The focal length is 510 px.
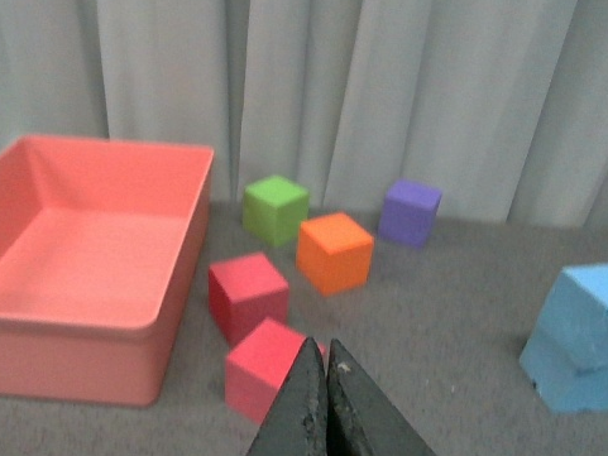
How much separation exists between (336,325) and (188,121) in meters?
0.347

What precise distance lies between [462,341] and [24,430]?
0.411 meters

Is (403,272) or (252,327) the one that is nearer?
(252,327)

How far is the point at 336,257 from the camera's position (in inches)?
21.16

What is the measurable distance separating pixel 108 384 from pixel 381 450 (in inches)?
14.51

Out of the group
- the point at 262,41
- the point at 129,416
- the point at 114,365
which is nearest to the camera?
the point at 114,365

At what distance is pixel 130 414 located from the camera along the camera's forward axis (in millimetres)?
397

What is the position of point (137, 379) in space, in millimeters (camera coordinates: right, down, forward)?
(-130, 118, 379)

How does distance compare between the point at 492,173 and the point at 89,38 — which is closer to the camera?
the point at 89,38

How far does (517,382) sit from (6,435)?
447 millimetres

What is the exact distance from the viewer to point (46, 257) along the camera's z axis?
0.569 metres

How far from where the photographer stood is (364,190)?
0.731 meters

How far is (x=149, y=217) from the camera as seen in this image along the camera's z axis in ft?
2.176

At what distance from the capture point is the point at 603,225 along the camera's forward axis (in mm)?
763

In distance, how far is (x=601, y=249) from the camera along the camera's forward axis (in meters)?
0.710

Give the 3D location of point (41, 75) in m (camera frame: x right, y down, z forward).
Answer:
(-0.338, -0.197, 0.637)

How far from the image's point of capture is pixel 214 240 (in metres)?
0.636

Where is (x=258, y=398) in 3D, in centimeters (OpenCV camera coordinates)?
(-3.6, 13.3, 38.5)

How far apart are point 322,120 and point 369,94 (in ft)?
0.247

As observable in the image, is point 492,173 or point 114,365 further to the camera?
point 492,173

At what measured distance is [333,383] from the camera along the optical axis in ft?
0.276

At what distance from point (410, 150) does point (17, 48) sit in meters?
0.523

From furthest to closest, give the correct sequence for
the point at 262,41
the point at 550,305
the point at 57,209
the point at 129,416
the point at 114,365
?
the point at 57,209
the point at 262,41
the point at 550,305
the point at 129,416
the point at 114,365
